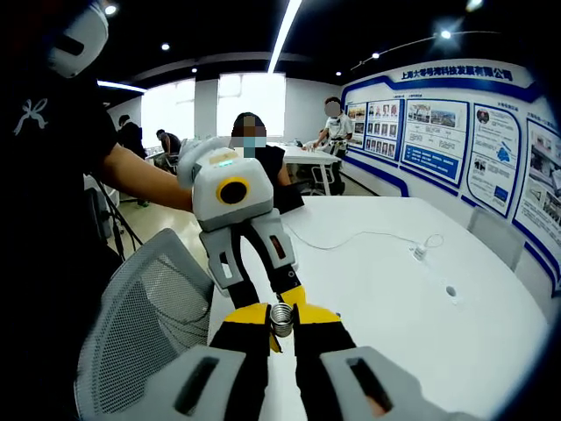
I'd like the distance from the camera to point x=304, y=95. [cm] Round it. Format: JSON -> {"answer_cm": 398}
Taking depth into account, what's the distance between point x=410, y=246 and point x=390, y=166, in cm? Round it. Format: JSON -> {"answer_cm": 281}
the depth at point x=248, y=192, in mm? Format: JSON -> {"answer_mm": 155}
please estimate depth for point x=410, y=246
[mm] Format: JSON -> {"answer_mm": 526}
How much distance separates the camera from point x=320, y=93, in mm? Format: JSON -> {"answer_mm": 3986}
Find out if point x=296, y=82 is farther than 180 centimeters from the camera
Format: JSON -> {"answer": true}
